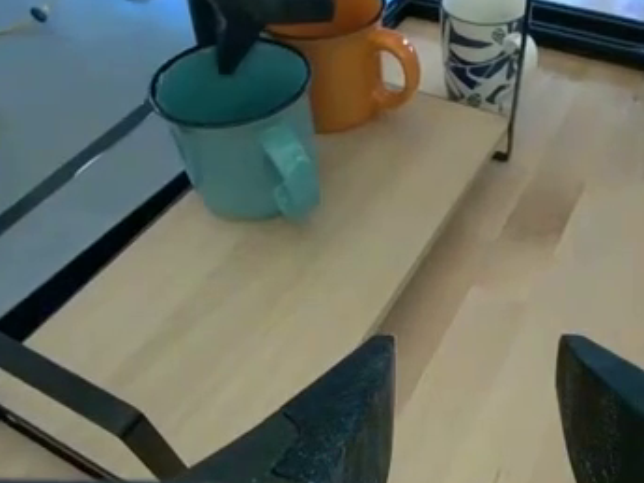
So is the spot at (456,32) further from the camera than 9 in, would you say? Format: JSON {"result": true}
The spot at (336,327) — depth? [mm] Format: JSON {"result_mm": 393}
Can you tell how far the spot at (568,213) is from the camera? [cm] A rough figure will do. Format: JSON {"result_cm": 50}
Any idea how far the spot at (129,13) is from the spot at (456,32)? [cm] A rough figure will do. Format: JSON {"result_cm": 253}
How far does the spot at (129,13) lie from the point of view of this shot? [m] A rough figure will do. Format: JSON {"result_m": 2.76}
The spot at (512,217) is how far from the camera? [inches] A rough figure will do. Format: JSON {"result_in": 20}
